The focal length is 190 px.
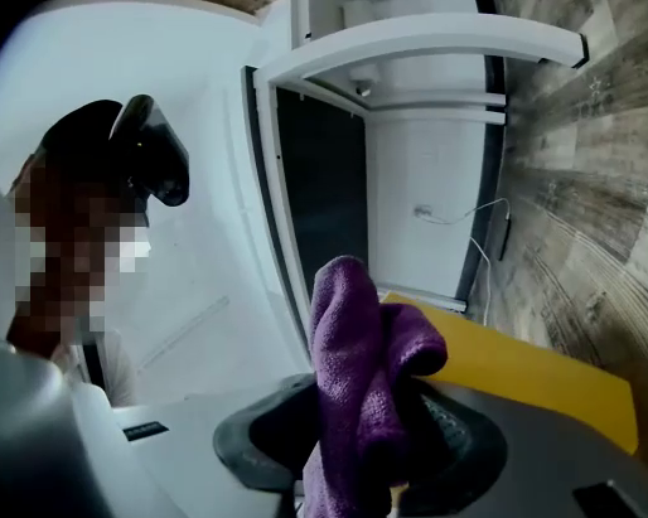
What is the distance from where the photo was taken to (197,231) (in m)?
2.515

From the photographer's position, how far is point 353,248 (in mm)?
1073

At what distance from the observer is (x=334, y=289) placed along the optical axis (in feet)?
0.339

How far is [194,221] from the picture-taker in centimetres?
245.7

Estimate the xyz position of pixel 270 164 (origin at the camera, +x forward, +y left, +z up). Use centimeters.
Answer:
(51.3, 15.3, 26.1)

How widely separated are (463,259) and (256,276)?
2208 millimetres

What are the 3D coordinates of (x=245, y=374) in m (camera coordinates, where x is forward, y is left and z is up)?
(3.018, 1.495, -2.022)

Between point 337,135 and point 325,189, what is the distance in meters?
0.259

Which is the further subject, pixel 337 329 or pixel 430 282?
pixel 430 282

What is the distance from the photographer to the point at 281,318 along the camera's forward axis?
8.343ft

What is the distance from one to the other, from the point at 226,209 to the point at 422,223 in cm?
205.9

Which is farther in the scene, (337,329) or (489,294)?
(489,294)

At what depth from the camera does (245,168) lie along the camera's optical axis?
1.720 meters

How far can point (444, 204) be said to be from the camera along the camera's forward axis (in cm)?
91.0

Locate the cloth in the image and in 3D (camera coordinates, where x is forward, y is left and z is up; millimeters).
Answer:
(349,337), at (85, -12, -37)

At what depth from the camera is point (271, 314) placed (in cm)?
258.6

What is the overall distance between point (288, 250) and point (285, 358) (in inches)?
120.02
